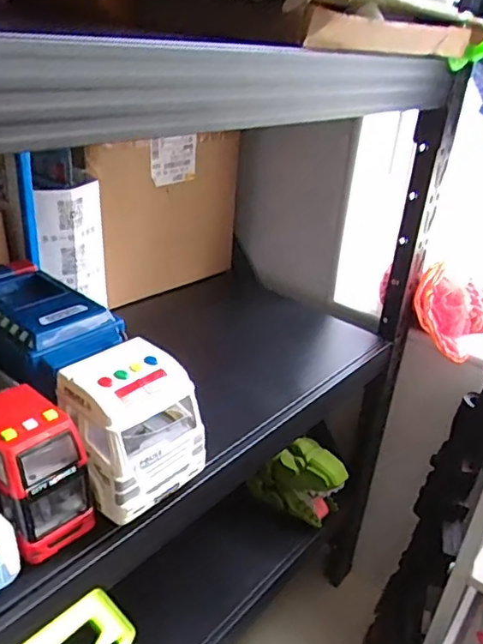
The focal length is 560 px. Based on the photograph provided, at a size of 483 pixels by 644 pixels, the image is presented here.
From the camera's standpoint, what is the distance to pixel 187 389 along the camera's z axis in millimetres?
472

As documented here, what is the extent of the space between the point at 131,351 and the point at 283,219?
0.455 m

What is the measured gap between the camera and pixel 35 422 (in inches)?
16.10

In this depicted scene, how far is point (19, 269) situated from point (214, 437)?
368 millimetres

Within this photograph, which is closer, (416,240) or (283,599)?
(416,240)

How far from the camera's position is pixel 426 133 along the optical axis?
2.160 ft

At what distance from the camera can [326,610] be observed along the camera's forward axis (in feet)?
3.269

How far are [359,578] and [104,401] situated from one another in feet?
2.570

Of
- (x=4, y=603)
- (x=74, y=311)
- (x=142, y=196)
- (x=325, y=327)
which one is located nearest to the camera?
(x=4, y=603)

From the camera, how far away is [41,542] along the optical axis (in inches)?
16.56

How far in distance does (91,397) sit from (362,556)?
764mm

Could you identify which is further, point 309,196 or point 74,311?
point 309,196

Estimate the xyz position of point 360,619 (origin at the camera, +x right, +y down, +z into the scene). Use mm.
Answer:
(213, 534, 968)

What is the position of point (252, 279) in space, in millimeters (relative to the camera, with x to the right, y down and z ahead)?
(18, -71, 942)

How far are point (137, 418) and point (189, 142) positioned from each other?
1.486 feet

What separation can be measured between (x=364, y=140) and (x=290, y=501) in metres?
0.572

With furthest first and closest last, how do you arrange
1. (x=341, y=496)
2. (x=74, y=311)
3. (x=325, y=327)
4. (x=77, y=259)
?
(x=341, y=496)
(x=325, y=327)
(x=77, y=259)
(x=74, y=311)

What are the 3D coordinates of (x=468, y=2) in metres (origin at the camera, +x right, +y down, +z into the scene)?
(0.236, -0.332, 0.591)

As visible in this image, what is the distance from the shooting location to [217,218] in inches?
34.41

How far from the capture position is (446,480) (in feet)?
2.401

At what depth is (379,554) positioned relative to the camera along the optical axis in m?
0.983

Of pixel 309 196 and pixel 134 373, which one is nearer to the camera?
pixel 134 373

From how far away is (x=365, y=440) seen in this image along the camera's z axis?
874mm
